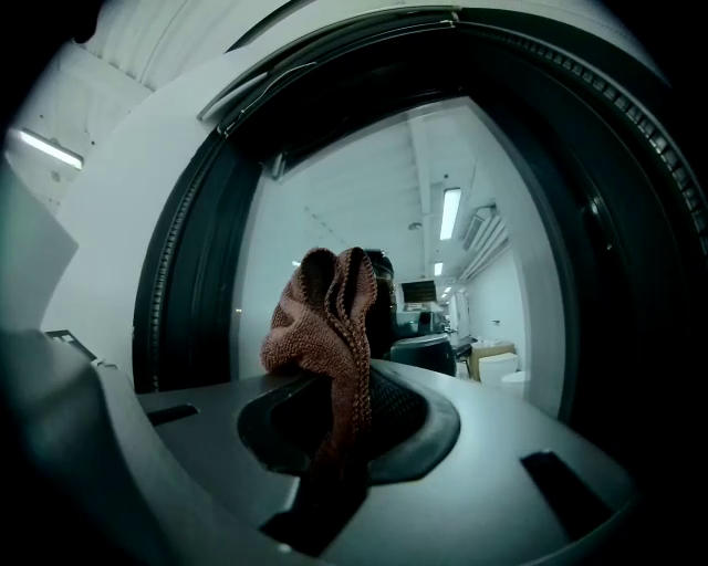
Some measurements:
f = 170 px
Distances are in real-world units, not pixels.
**Question:** distance between the spot at pixel (502,227) and the spot at pixel (503,306)?
**Answer:** 1.83 meters

**Question:** Find the depth of the spot at pixel (502,227).
**Answer:** 2.03 meters

**Question:** how about the spot at pixel (367,297), is it farther than 0.076 meters from the camera
Answer yes or no.
**Answer:** yes

**Question:** Depth reading at the spot at pixel (256,312)?
**Answer:** 0.44 meters

**Question:** camera distance: the spot at pixel (446,216) less than the spot at pixel (291,161)? Answer yes or no.
**Answer:** no

**Question:** Distance, the spot at pixel (343,194) to the spot at pixel (446,216)?
**Answer:** 1.39 meters

